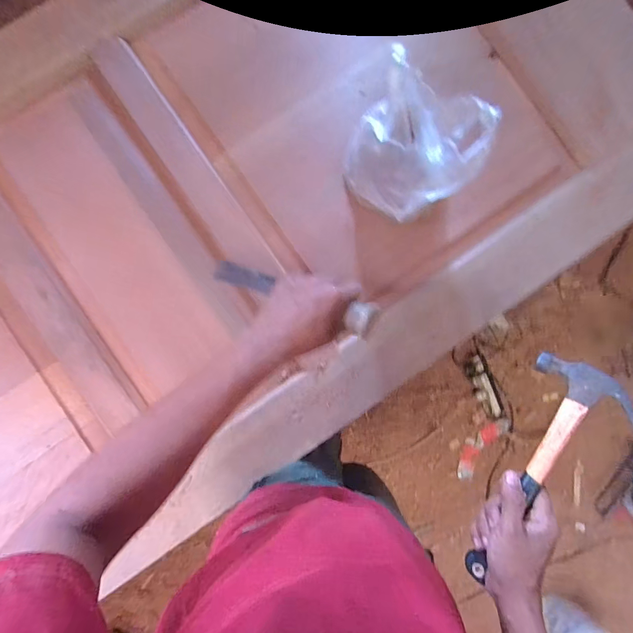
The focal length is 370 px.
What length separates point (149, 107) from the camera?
0.607m

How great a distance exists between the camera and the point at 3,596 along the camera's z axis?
20.8 cm

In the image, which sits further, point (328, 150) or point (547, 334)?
point (547, 334)

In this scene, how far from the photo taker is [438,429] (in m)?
1.418

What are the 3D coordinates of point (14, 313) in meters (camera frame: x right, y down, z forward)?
(-0.475, -0.005, 0.582)

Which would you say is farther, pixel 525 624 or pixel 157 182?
pixel 157 182

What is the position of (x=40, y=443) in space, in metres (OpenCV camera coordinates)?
(-0.424, 0.195, 0.568)

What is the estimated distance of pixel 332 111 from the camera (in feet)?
2.029

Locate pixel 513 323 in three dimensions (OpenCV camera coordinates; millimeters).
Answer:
(781, 27, 1472)

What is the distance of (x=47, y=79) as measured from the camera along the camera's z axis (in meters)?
0.617

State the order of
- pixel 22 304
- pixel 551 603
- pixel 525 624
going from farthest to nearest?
pixel 551 603 > pixel 22 304 > pixel 525 624

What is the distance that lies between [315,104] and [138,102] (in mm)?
290

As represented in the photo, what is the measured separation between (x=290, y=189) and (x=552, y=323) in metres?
1.374

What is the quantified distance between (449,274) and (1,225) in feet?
2.379

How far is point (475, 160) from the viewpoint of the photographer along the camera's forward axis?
1.626 feet

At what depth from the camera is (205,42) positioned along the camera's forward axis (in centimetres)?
63.6

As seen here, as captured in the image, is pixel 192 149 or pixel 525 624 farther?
pixel 192 149

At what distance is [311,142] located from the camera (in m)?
0.613

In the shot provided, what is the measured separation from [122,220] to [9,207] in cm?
18.2

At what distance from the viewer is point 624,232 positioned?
4.771ft

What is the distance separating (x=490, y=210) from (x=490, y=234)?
0.041 m

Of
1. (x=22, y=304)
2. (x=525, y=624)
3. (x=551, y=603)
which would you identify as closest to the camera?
(x=525, y=624)

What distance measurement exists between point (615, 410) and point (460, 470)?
669mm
